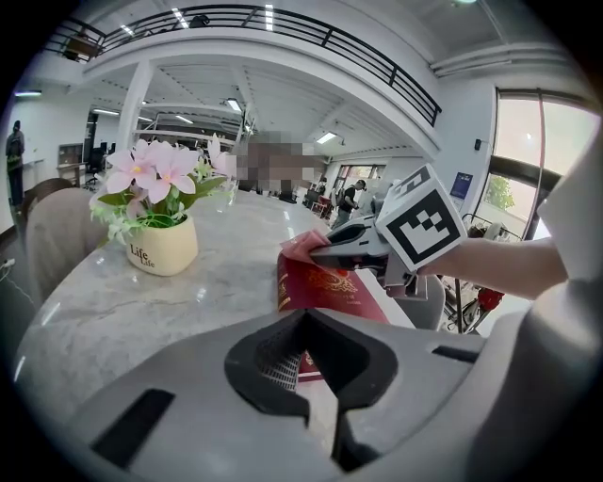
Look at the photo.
Which lies at a shorter distance from the camera: point (365,124) or point (297,267)?

Point (297,267)

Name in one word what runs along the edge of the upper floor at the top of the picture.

Railing

What's the camera depth reading for the spot seen at (299,247)? Write numbers in words.

Twenty-three centimetres

Which of point (240,135) and the spot seen at (325,286) is at the greater distance from the camera?

Point (240,135)

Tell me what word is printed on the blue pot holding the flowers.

The pot is cream, not blue; it says "Life".

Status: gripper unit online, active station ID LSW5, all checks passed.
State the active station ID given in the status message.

The active station ID is LSW5.

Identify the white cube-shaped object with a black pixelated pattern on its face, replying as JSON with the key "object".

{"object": "fiducial marker cube"}

